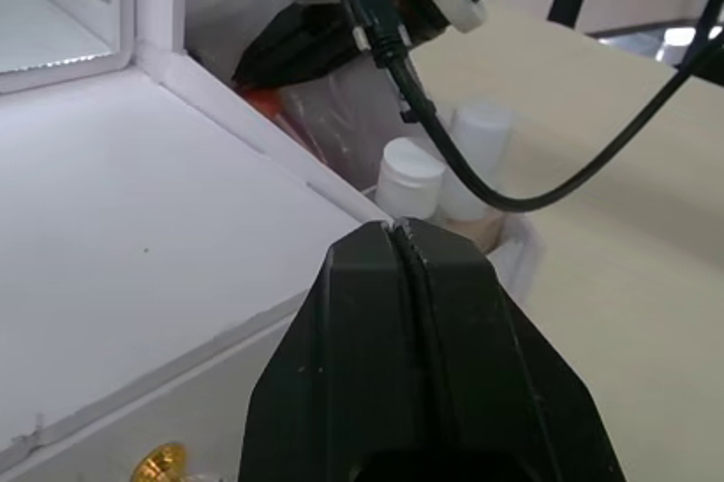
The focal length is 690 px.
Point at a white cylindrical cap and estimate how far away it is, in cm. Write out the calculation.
Location: (409, 180)
Endpoints: (378, 172), (438, 186)
Apparent size = √((438 - 378)² + (186 - 172)²) = 62 px
Physical size ≈ 2.1 cm
Depth = focal length · physical size / apparent size = 690 · 2.1 / 62 = 23.4 cm
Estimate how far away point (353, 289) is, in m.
0.07
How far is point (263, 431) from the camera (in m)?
0.06
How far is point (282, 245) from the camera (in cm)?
18.2
